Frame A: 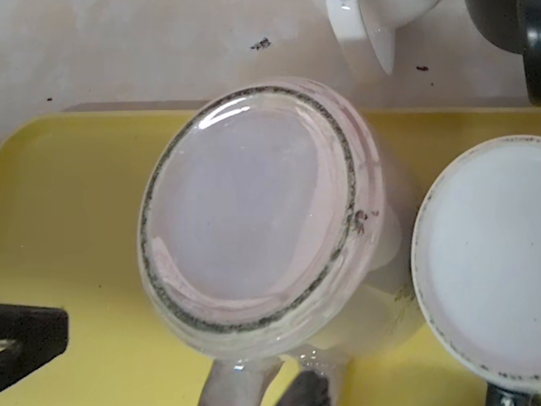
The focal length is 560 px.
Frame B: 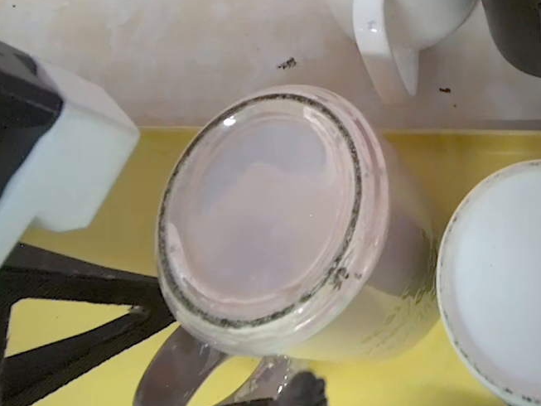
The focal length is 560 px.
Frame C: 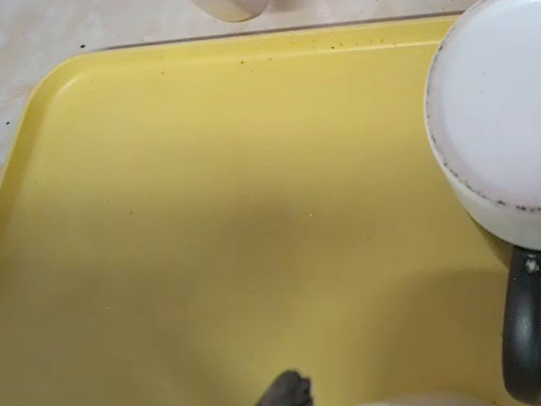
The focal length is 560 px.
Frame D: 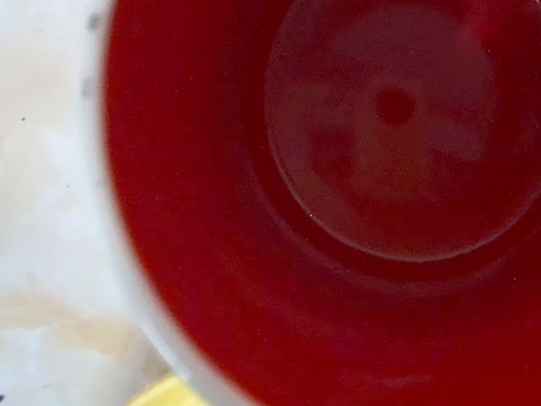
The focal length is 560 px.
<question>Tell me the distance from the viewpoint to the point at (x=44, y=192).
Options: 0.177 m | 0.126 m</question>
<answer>0.177 m</answer>
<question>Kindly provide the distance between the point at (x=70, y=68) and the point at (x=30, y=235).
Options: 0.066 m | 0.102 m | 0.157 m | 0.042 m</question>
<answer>0.042 m</answer>
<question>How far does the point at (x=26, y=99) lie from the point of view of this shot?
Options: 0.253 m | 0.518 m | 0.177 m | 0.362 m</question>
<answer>0.177 m</answer>
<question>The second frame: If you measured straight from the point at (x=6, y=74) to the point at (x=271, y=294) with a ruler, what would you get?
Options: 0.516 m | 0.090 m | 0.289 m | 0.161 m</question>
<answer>0.090 m</answer>
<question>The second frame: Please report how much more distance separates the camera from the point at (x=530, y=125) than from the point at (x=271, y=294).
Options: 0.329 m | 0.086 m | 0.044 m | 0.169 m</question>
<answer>0.086 m</answer>
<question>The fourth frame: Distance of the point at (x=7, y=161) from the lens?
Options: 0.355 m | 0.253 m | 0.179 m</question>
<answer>0.179 m</answer>
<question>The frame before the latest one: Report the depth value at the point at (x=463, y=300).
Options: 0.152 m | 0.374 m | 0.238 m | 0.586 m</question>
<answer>0.238 m</answer>
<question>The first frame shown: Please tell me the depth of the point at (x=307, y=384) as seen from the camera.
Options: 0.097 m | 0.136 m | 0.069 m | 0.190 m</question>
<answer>0.097 m</answer>
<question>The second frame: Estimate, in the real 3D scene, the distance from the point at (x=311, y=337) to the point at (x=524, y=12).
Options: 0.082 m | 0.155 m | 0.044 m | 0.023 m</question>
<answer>0.155 m</answer>
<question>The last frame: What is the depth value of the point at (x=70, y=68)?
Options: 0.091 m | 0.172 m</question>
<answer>0.172 m</answer>
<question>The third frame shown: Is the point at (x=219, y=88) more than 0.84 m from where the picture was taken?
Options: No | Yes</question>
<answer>No</answer>
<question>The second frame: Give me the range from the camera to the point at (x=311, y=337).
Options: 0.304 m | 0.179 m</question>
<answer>0.179 m</answer>
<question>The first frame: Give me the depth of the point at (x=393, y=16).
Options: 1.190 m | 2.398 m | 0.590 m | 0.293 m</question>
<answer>0.293 m</answer>
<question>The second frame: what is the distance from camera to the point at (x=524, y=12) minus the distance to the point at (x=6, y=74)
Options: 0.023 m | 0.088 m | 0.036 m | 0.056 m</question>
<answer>0.088 m</answer>
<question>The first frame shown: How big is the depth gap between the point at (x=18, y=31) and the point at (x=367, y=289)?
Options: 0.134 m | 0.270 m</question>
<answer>0.270 m</answer>
